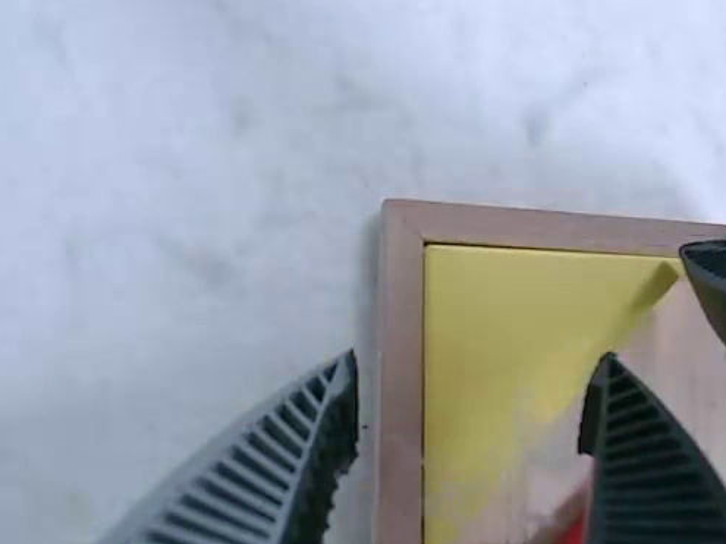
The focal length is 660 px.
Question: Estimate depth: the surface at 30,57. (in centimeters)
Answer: The surface at 30,57 sits about 16 centimeters away.

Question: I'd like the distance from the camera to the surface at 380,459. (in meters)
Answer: Approximately 0.15 meters.

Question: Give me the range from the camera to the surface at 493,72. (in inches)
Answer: The depth is 7 inches.

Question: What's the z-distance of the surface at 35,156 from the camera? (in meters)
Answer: Around 0.16 meters.

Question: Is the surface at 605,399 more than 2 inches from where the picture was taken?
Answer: Yes

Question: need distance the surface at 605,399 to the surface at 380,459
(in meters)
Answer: I get 0.06 meters.

